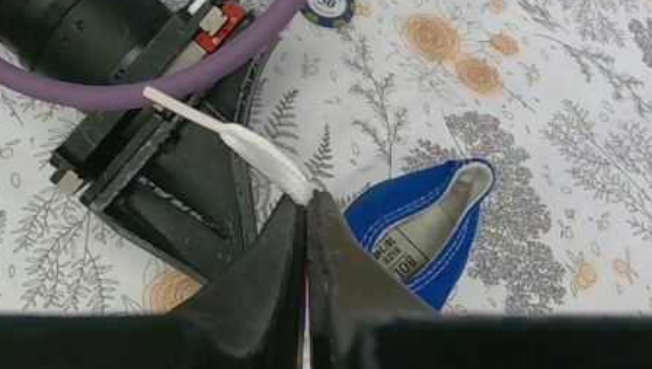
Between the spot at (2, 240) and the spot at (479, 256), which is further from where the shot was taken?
spot at (479, 256)
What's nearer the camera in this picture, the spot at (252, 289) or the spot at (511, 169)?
spot at (252, 289)
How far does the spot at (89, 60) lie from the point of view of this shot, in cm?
23.0
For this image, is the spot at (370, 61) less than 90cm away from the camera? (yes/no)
yes
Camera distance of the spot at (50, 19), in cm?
22.7
